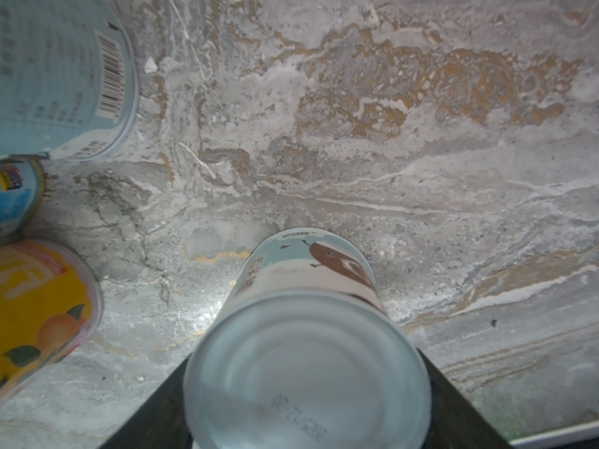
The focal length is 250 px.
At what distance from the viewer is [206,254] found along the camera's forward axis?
13.5cm

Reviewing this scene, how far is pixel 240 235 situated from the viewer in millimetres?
131

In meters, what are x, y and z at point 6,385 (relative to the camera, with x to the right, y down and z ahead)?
(-0.115, 0.059, 0.100)

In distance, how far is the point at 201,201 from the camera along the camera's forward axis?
128mm

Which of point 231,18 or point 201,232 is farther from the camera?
point 201,232

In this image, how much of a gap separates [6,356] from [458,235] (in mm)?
200

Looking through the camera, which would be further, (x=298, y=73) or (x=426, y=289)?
(x=426, y=289)

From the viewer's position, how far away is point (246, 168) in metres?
0.123

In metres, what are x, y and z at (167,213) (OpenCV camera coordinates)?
(-0.069, -0.006, 0.131)

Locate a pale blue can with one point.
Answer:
[308,350]

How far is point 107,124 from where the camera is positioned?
109 millimetres

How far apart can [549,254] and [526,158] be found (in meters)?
0.048

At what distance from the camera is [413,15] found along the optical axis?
104 mm

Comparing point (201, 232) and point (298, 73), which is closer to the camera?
point (298, 73)

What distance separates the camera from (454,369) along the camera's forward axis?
143 millimetres

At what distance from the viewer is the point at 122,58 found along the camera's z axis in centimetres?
10.8

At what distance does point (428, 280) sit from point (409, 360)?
7.3cm

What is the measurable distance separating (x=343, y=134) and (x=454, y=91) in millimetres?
51
